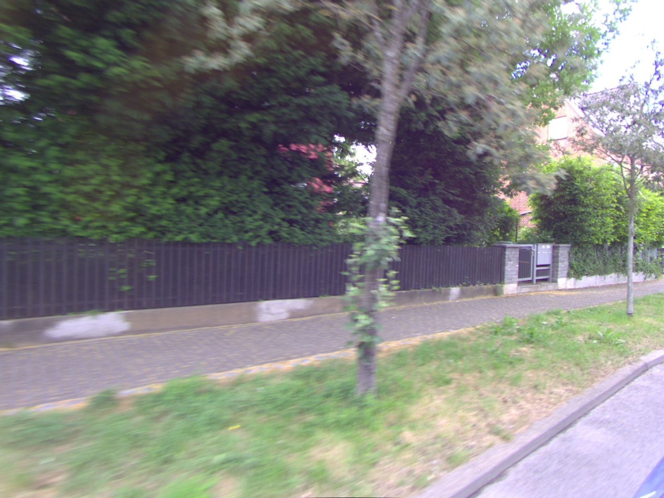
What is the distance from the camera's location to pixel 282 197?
6576mm

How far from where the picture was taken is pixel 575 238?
12090 mm

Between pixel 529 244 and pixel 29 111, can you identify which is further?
pixel 529 244

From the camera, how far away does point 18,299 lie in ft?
15.6

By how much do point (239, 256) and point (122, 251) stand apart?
2.17 metres

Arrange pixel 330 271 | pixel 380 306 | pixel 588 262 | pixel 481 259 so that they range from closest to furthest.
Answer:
pixel 380 306 → pixel 330 271 → pixel 481 259 → pixel 588 262

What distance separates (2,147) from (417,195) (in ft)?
23.8

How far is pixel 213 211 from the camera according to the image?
19.9 ft

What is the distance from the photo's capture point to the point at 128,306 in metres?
5.38

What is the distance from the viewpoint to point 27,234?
4790mm

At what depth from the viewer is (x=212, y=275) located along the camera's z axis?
5.91 m

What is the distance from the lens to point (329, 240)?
22.9 feet

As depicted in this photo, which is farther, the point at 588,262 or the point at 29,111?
the point at 588,262

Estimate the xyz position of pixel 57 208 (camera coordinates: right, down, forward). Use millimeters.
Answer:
(-3126, -449, 4870)

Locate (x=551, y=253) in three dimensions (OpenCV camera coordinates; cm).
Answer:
(635, 13, 1160)

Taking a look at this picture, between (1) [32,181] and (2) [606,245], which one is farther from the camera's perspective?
(2) [606,245]

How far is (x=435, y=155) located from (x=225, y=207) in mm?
4236

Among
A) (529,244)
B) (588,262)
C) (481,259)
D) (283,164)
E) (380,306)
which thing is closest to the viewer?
(283,164)

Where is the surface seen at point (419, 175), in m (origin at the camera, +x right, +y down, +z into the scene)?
(1.70, -1.38, 7.92)

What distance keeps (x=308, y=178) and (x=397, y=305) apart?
9.62 ft

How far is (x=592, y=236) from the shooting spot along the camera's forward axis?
39.1 ft

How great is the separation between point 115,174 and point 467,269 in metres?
7.33

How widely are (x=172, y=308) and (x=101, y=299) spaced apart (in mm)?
821
